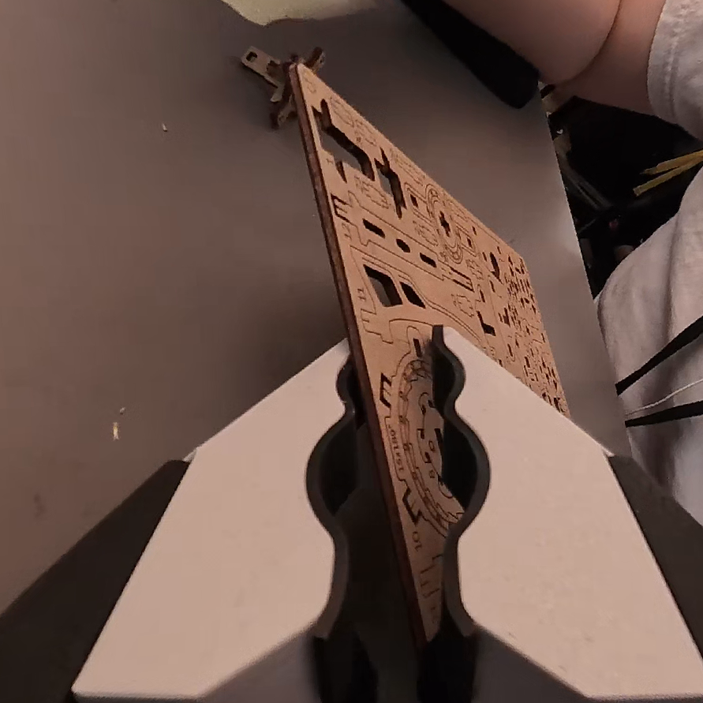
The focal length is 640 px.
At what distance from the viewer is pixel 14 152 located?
15.7cm

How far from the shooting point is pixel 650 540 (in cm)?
7.6

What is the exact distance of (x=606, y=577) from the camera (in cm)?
7.2

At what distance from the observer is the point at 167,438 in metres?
0.150

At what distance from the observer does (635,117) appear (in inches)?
67.92

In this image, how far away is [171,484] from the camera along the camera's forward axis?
0.093 m
